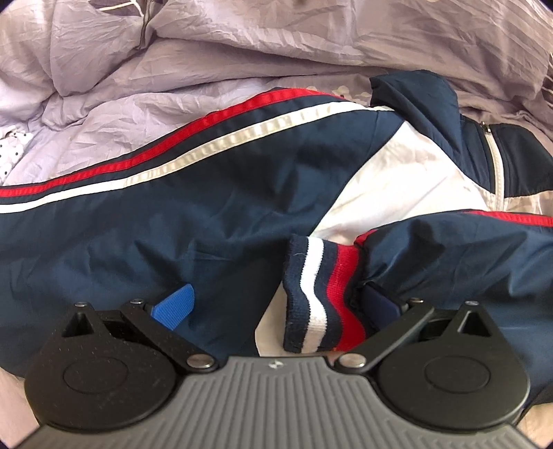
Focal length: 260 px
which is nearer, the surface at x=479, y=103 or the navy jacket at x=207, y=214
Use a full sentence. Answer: Between the surface at x=479, y=103 and the navy jacket at x=207, y=214, the one that comes first in depth is the navy jacket at x=207, y=214.
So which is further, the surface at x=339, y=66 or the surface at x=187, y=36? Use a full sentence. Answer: Of the two, the surface at x=339, y=66 and the surface at x=187, y=36, the farther is the surface at x=339, y=66.
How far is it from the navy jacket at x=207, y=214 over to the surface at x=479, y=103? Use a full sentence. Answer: A string stretched from the navy jacket at x=207, y=214 to the surface at x=479, y=103 would measure 0.30 meters.
